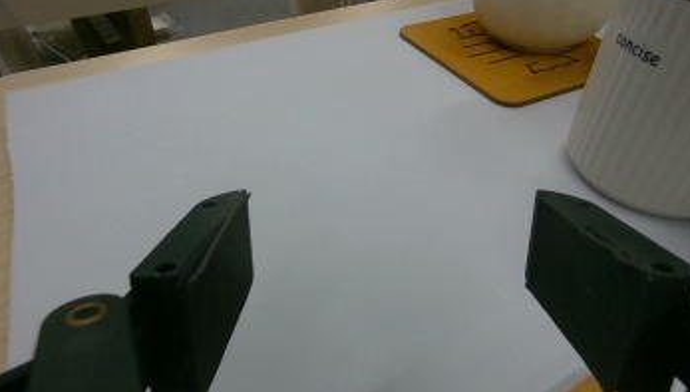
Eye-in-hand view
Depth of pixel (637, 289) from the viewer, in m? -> Roughly 0.067 metres
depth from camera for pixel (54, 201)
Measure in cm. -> Roughly 21.7 centimetres
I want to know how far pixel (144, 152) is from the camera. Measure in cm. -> Roughly 24.5 centimetres
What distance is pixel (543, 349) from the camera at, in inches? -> Roughly 6.1 inches
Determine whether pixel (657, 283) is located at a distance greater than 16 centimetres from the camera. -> No
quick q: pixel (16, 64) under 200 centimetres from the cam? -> Yes
